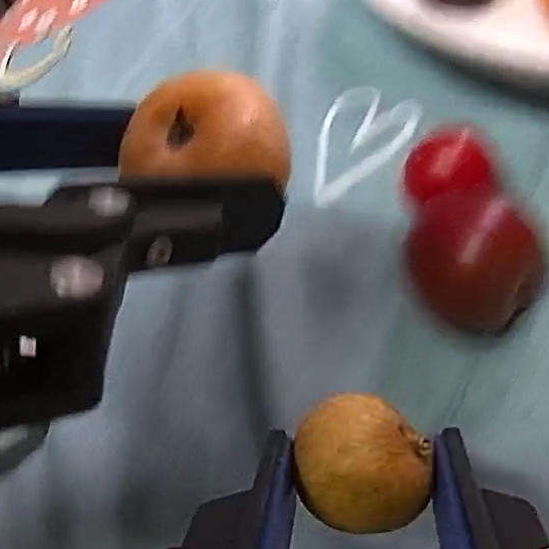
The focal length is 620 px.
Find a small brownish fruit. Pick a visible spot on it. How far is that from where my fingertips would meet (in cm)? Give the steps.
Where the fingertips would meet: pixel (373, 463), depth ≈ 12.9 cm
Small brownish fruit: pixel (362, 463), depth ≈ 10.7 cm
Ahead = object depth - fingertip depth = 10.7 - 12.9 = -2.2 cm
Right of the fingertips ≈ -0.2 cm
Down from the fingertips ≈ -0.6 cm
Total distance = √(ahead² + right² + down²) = √((-2.2)² + (-0.2)² + (-0.6)²) = 2.3 cm
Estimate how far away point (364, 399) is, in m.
0.117
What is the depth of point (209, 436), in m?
0.187
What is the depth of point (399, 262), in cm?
19.8
